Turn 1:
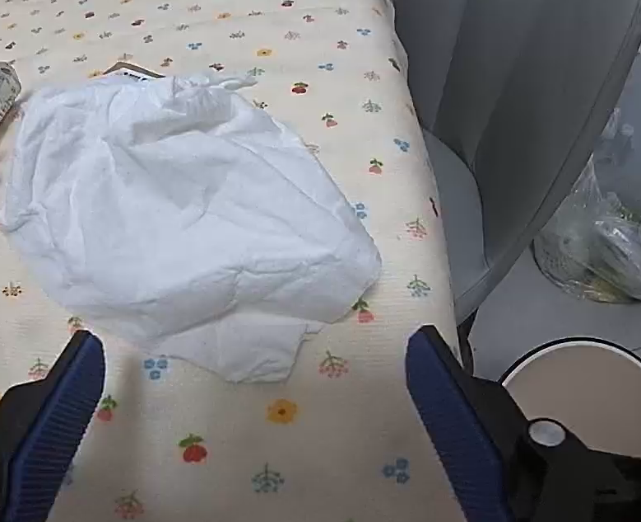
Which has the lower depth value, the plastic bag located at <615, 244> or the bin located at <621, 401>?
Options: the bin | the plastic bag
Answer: the bin
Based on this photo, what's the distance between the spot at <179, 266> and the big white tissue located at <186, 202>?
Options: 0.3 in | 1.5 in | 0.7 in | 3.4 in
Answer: 0.7 in
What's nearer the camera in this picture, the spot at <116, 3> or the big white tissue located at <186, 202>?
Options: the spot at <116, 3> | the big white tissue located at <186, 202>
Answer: the big white tissue located at <186, 202>
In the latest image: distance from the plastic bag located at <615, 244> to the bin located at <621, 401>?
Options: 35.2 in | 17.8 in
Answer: 17.8 in
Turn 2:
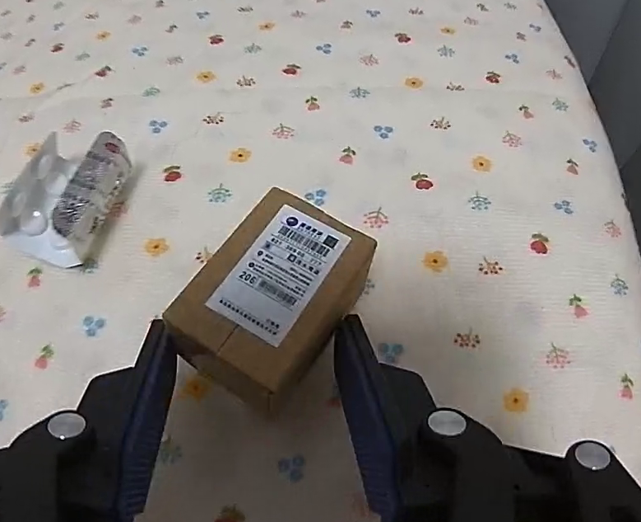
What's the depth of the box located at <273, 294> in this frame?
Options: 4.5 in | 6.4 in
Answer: 4.5 in
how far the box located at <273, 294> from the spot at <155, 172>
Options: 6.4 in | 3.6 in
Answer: 3.6 in
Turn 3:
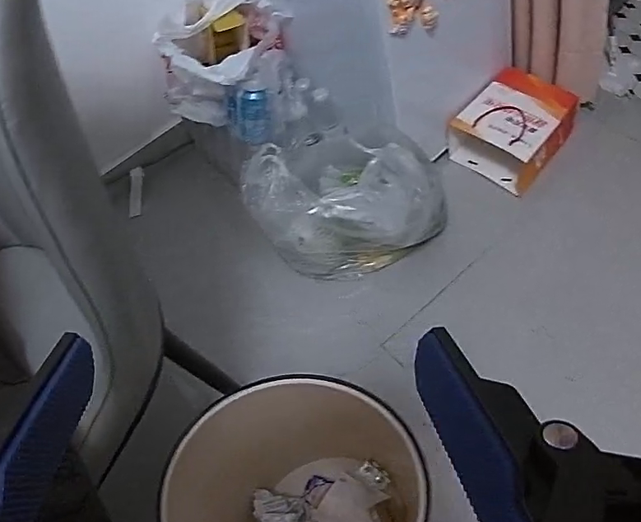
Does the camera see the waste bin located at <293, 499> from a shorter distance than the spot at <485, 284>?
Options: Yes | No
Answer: Yes
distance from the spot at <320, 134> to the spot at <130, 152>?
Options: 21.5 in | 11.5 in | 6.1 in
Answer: 21.5 in
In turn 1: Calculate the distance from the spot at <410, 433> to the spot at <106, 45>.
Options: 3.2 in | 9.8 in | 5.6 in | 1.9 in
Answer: 9.8 in
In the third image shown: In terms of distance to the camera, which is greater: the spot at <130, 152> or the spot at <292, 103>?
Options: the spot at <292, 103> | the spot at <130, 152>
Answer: the spot at <130, 152>
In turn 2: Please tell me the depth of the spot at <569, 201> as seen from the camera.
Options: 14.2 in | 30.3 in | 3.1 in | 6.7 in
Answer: 6.7 in
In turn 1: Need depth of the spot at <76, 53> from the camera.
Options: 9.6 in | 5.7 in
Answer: 9.6 in
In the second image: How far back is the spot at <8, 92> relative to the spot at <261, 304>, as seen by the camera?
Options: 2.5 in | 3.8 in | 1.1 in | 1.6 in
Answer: 3.8 in
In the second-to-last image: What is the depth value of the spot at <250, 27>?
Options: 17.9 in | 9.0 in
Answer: 9.0 in
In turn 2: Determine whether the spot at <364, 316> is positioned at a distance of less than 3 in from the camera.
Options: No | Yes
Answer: No
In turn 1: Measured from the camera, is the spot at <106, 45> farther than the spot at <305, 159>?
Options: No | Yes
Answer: Yes
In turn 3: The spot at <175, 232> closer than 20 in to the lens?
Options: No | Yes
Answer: No
